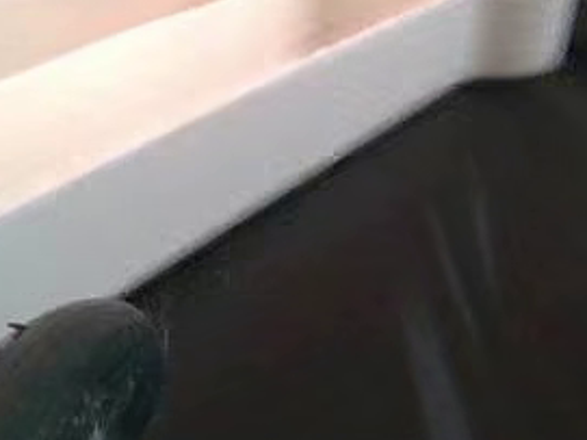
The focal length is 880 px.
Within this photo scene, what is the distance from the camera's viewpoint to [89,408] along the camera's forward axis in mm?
79

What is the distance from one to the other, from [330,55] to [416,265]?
0.188 ft

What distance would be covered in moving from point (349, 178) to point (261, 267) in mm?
45

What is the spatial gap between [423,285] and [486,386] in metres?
0.036

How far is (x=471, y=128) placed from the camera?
264 mm

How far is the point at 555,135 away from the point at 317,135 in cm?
7.9

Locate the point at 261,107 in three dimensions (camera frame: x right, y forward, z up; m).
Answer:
(-0.007, 0.208, 0.026)

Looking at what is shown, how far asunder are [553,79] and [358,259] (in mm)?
120

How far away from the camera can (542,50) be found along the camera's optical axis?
28.1 centimetres

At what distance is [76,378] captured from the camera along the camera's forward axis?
7.9 cm

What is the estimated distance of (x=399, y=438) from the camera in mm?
162

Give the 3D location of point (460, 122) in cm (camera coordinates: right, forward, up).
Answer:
(5.1, 26.8, 3.0)

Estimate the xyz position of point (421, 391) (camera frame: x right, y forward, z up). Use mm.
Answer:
(26, 172, -34)

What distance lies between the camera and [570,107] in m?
0.275

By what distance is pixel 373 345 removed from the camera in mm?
185

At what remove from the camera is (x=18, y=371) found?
0.252ft

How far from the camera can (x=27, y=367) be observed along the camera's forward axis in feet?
0.255
